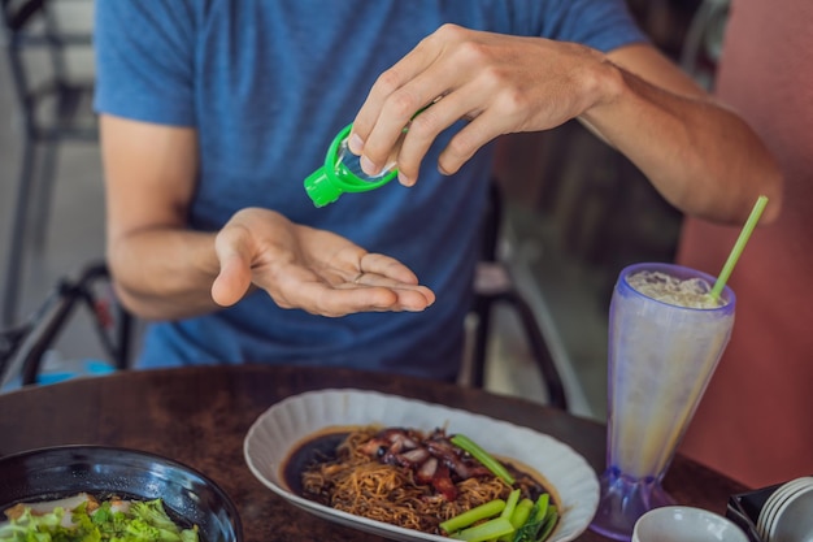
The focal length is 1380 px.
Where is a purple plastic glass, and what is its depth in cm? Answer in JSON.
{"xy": [652, 391], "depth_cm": 93.4}
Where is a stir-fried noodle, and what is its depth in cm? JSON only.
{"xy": [396, 488], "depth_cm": 92.9}
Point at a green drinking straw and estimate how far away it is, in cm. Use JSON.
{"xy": [739, 247], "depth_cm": 90.5}
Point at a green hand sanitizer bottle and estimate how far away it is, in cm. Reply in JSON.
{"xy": [348, 169], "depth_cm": 95.8}
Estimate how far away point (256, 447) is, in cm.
95.7
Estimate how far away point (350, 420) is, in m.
1.027
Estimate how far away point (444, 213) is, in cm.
128.4
